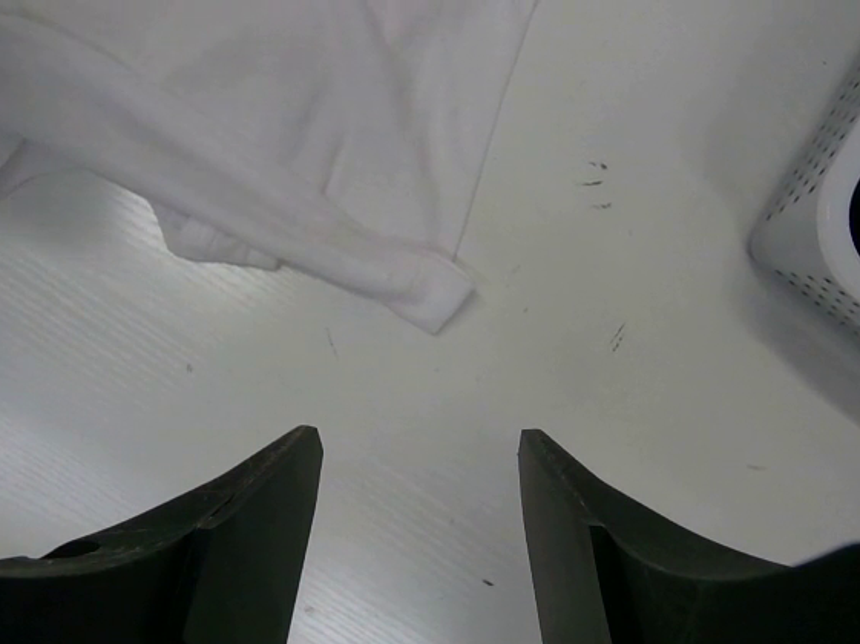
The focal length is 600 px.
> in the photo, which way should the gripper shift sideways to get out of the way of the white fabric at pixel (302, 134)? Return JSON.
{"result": "right"}
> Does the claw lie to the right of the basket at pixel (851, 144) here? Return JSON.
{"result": false}
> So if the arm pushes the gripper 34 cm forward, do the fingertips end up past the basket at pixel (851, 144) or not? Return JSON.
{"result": true}
